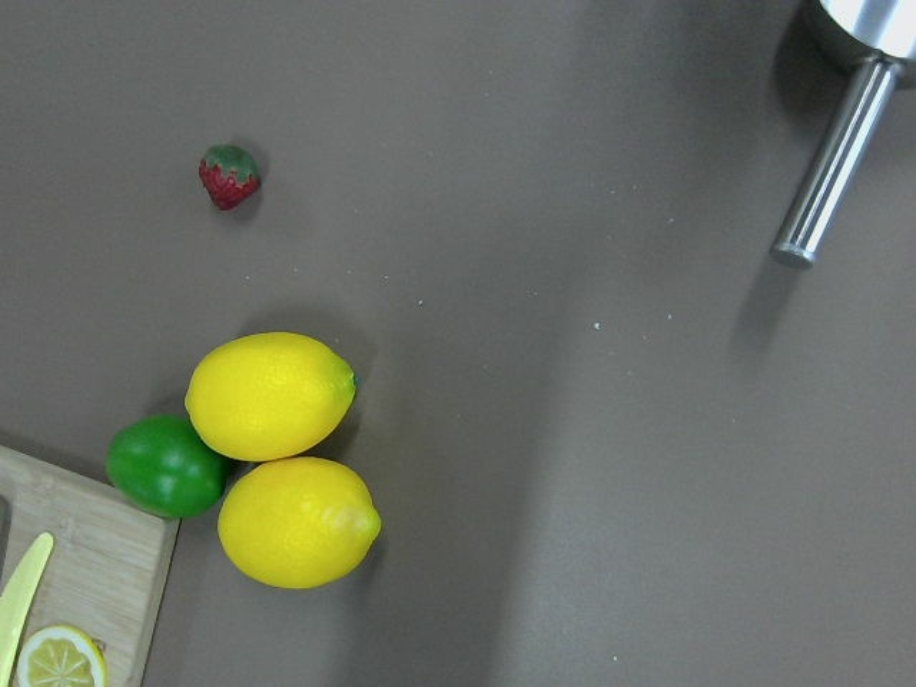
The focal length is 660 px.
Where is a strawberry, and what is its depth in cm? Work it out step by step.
Position in the image: (226, 171)
Edges: (205, 185), (254, 161)
Size in pixels = sqrt((254 - 205)**2 + (185 - 161)**2) = 55 px
Physical size ~ 3.0 cm
Depth = focal length * physical size / size in pixels = 660 * 3.0 / 55 = 36.0 cm
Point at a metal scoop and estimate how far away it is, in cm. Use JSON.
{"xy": [866, 36], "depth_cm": 28.2}
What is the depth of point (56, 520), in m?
0.399
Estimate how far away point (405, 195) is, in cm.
37.2
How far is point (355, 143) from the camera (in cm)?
37.8
